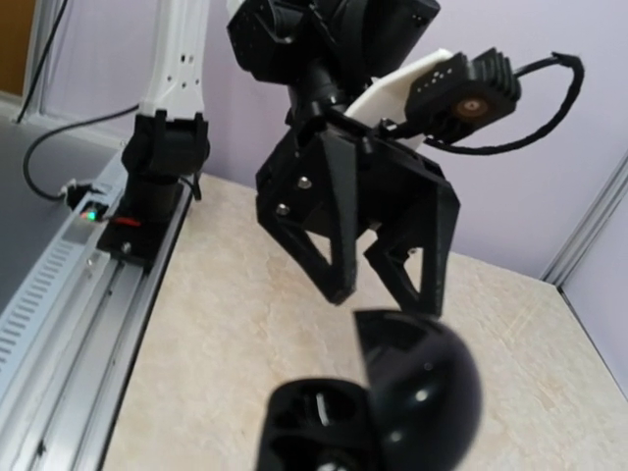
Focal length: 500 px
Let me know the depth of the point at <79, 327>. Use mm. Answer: From where the picture was taken, the point at <79, 327> is about 444 mm away.
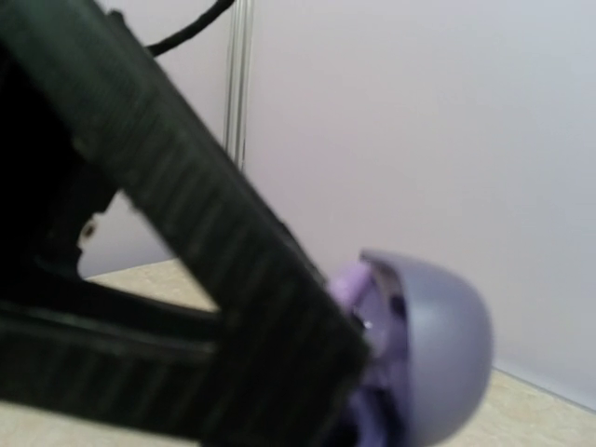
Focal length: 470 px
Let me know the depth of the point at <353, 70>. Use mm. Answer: From where the picture was taken, the point at <353, 70> is about 704 mm away.
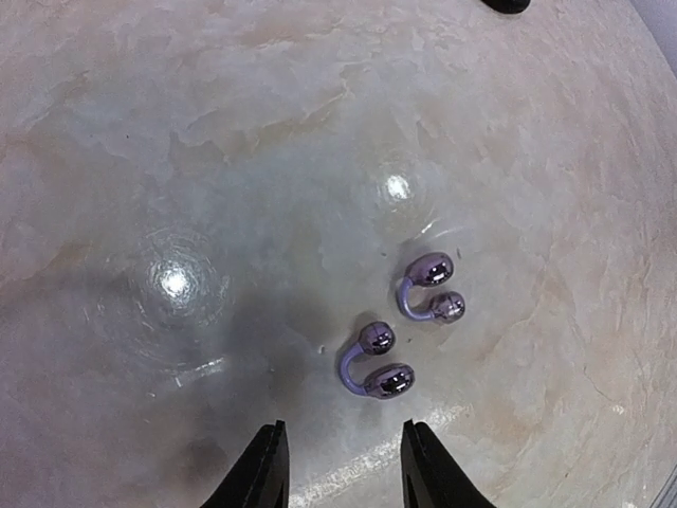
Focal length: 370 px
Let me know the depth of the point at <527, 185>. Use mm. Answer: From where the picture was taken, the point at <527, 185> is about 184 mm away.
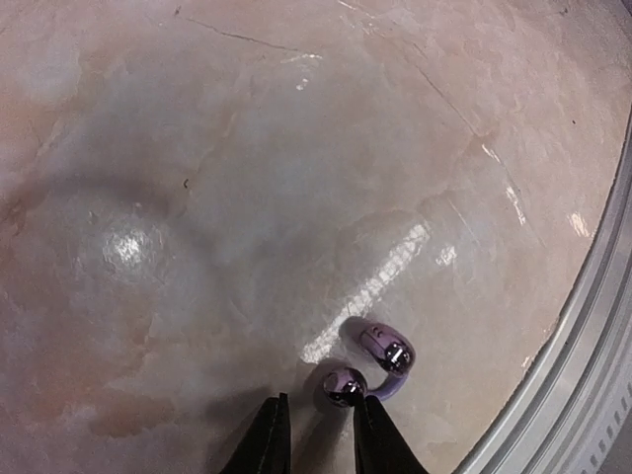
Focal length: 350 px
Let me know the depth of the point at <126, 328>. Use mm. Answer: From where the picture was taken, the point at <126, 328> is about 88 mm away.
